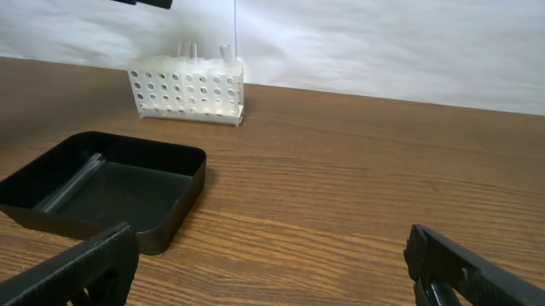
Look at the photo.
Prompt: How far ahead along the tool axis is the black tray at (108, 178) from the TCP in millimetres? Roughly is fine.
Response: 194 mm

Prompt: If the hand keeps moving straight where it points, how far until the fingertips are level with the white perforated rack at (188, 87) in millimetres? Roughly is fine.
Response: 349 mm

Prompt: Which way is the white perforated rack at (188, 87) from the gripper, left or right?
Response: left

